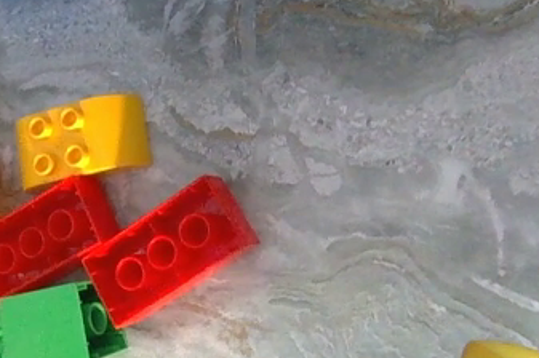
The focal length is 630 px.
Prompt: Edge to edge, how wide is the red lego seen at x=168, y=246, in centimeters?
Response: Best guess: 3.4 cm.

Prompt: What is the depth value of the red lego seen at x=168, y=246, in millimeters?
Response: Roughly 245 mm from the viewpoint.

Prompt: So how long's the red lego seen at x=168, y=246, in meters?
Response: It measures roughly 0.067 m.

